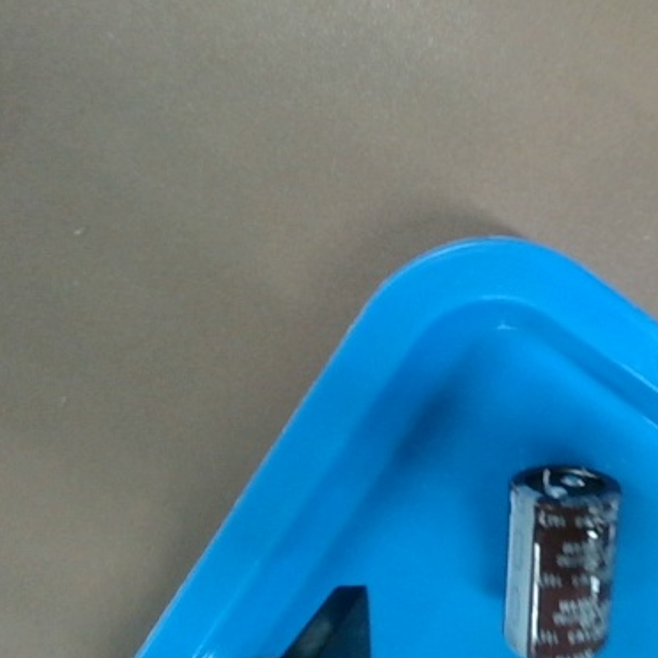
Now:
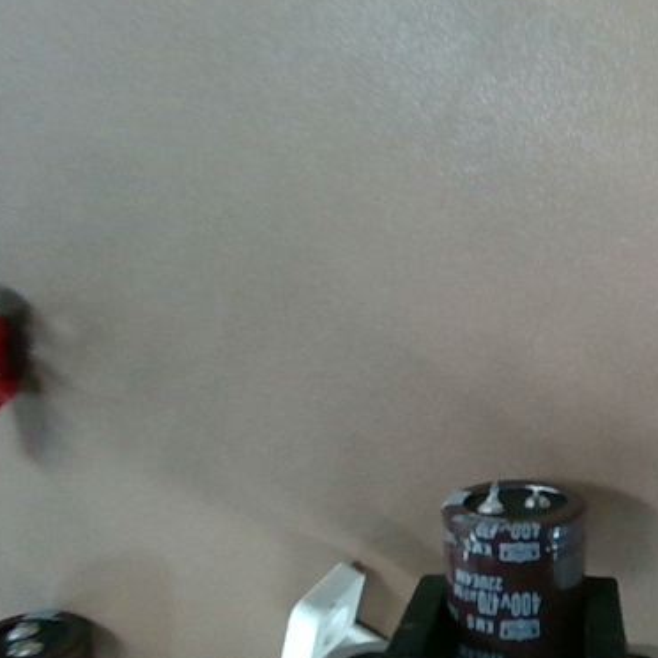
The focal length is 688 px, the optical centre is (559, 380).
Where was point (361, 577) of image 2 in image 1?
out of view
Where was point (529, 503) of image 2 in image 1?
moved
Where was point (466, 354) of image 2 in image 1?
out of view
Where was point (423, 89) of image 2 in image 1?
out of view
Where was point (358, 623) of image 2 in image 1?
out of view
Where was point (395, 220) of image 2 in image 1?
out of view
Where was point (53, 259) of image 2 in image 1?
out of view
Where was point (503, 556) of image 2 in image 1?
moved
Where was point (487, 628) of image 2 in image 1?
moved
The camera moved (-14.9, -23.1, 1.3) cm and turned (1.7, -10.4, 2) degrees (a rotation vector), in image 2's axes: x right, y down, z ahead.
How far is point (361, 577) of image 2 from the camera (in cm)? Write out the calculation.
In image 1: out of view, so can't triangulate
Estimated depth ≈ 18.4 cm
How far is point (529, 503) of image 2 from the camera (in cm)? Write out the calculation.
In image 1: it moved, so can't triangulate
Estimated depth ≈ 14.6 cm
